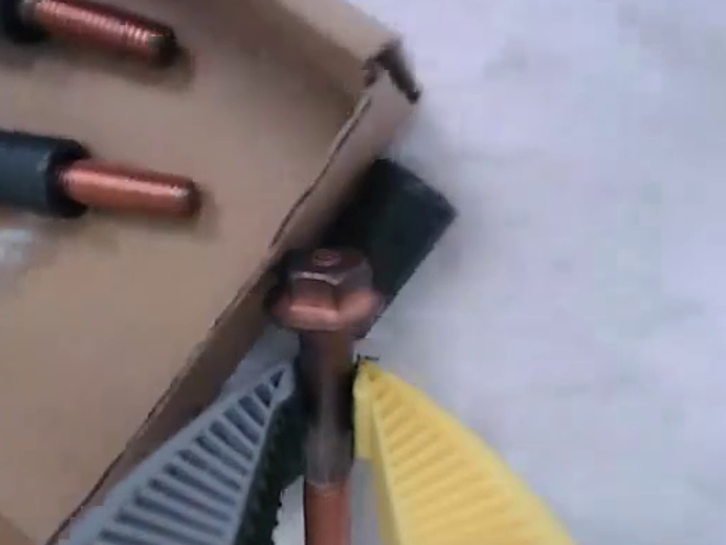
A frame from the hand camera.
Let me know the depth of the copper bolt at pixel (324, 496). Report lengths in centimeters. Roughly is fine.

The depth is 13 centimeters.

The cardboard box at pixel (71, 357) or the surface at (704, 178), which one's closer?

That's the surface at (704, 178).

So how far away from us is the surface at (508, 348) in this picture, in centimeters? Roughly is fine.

It's about 14 centimeters away.

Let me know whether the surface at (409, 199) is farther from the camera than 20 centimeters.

no

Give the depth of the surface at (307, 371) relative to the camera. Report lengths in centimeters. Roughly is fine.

Approximately 12 centimeters.

